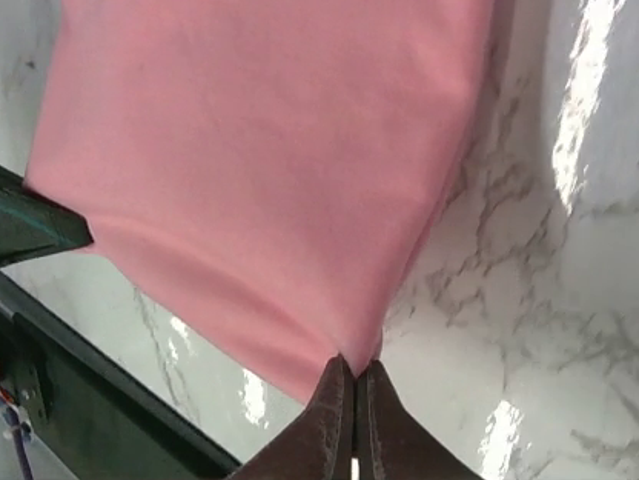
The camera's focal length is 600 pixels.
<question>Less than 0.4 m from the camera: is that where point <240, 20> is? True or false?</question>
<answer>true</answer>
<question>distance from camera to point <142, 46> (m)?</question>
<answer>0.208 m</answer>
